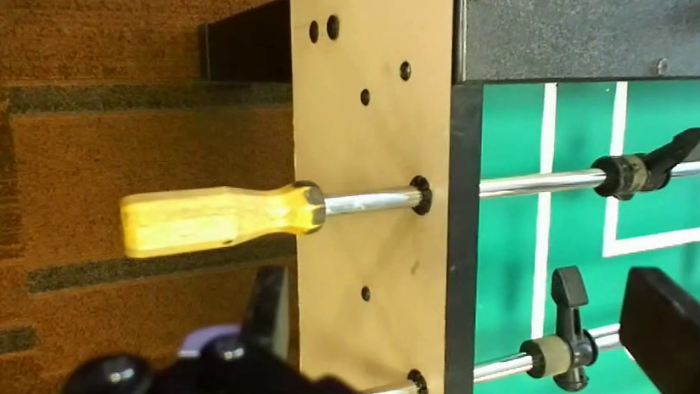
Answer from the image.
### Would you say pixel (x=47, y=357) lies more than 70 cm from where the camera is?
Yes

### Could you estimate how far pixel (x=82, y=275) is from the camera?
115.4 cm

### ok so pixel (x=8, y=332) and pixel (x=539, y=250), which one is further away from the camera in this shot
Pixel (x=8, y=332)

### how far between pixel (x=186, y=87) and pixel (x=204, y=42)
9.0 cm

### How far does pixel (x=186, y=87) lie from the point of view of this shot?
118.2 cm

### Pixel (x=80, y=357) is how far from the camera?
117.7 cm

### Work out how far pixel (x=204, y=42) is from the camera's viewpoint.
117.4 cm

